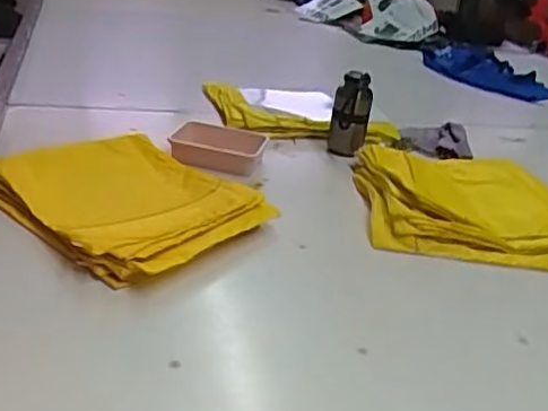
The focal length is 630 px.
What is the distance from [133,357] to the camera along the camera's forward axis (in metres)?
0.698

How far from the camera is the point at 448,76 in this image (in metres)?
2.556

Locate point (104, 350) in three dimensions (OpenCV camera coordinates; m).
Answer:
(-0.192, 0.164, 0.715)

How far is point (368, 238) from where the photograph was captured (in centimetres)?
96.5

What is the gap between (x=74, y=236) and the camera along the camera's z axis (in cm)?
83.5

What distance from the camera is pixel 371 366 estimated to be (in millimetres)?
737

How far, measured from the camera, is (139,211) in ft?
3.083

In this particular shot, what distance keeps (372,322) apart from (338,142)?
1.963 feet

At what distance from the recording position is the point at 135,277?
2.610ft

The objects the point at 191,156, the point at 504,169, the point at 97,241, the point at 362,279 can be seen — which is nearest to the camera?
the point at 97,241

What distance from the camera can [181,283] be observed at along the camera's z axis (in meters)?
0.804

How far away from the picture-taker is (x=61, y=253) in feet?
2.735

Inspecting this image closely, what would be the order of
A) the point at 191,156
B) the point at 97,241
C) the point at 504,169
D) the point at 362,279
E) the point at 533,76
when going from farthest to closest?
the point at 533,76 → the point at 504,169 → the point at 191,156 → the point at 362,279 → the point at 97,241

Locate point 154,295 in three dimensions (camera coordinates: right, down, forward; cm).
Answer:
(-14.9, 11.2, 78.6)

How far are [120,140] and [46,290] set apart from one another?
361 mm

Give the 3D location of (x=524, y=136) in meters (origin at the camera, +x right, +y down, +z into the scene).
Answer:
(0.680, -0.188, 1.715)

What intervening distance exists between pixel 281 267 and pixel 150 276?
0.616 ft

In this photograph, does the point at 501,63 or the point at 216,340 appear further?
the point at 501,63

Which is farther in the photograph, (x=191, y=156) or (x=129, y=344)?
(x=191, y=156)

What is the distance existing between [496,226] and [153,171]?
24.60 inches

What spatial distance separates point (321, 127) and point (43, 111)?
1.973 ft

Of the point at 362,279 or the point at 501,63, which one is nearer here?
the point at 362,279

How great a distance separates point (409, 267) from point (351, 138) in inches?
17.66
